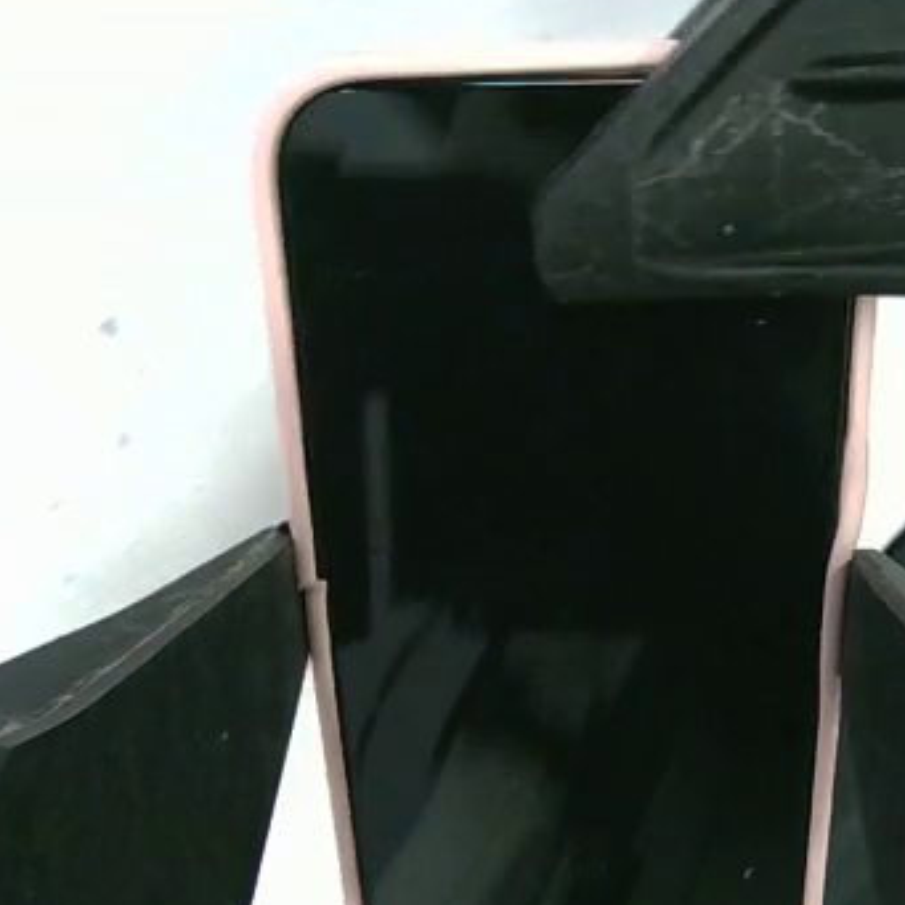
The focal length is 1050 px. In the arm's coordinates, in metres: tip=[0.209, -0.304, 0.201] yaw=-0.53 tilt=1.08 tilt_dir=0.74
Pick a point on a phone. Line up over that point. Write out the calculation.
Phone: pixel (577, 518)
Spot straight below the gripper: (569, 564)
Offset right in the picture ~ -0.006 m
Offset up in the picture ~ 0.006 m
Picture right, in the arm's axes = (cos(yaw), sin(yaw)) = (cos(-0.53), sin(-0.53)) = (0.863, -0.506)
Picture up, in the arm's axes = (-sin(yaw), cos(yaw)) = (0.506, 0.863)
Move = offset right * picture right + offset up * picture up = -0.006 * (0.863, -0.506) + 0.006 * (0.506, 0.863) = (-0.002, 0.008) m
New position = tip + move = (0.209, -0.304) + (-0.002, 0.008) = (0.207, -0.296) m
Length of the move = sqrt((-0.002)**2 + 0.008**2) = 0.008 m
Lined up already (within 0.02 m)? 0.008 < 0.02, so yes
